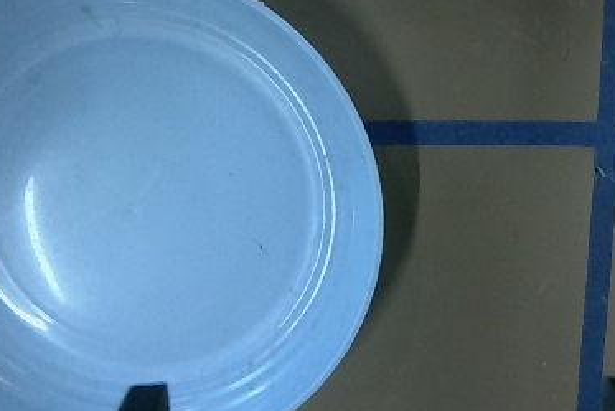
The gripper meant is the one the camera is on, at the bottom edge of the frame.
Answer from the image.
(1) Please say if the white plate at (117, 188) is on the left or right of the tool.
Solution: Left.
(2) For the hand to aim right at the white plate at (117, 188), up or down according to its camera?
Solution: Up.
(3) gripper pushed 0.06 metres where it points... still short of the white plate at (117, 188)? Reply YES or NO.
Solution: YES.
